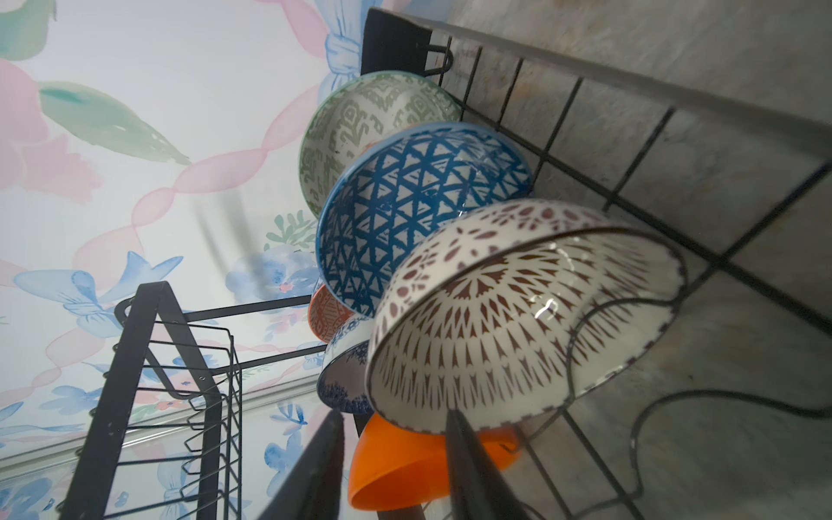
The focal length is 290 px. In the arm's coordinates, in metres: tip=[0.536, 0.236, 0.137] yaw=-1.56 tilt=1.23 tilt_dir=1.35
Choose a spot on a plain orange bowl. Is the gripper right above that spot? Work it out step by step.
Plain orange bowl: pixel (400, 464)
Spot straight below the gripper: (593, 365)
Gap right in the picture ≈ -0.038 m
Gap up in the picture ≈ -0.060 m
Picture right, in the arm's axes = (cos(yaw), sin(yaw)) = (cos(-1.56), sin(-1.56)) = (0.011, -1.000)
Picture up, in the arm's axes = (-sin(yaw), cos(yaw)) = (1.000, 0.011)
Move = gap right × picture right + gap up × picture up = -0.038 × (0.011, -1.000) + (-0.060) × (1.000, 0.011) = (-0.060, 0.037) m
Target = tip + move = (0.536, 0.236) + (-0.060, 0.037) = (0.476, 0.273) m
Distance to move = √((-0.060)² + 0.037²) = 0.070 m
Lined up (within 0.02 m)? 0.070 ≥ 0.02, so no
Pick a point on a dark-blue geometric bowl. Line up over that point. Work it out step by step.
Dark-blue geometric bowl: pixel (446, 168)
Spot straight below the gripper: (593, 365)
Gap right in the picture ≈ -0.090 m
Gap up in the picture ≈ 0.080 m
Picture right, in the arm's axes = (cos(yaw), sin(yaw)) = (cos(-1.56), sin(-1.56)) = (0.011, -1.000)
Picture up, in the arm's axes = (-sin(yaw), cos(yaw)) = (1.000, 0.011)
Move = gap right × picture right + gap up × picture up = -0.090 × (0.011, -1.000) + 0.080 × (1.000, 0.011) = (0.079, 0.091) m
Target = tip + move = (0.536, 0.236) + (0.079, 0.091) = (0.615, 0.327) m
Distance to move = √(0.079² + 0.091²) = 0.121 m
Lined up before moving (within 0.02 m)? 0.121 ≥ 0.02, so no
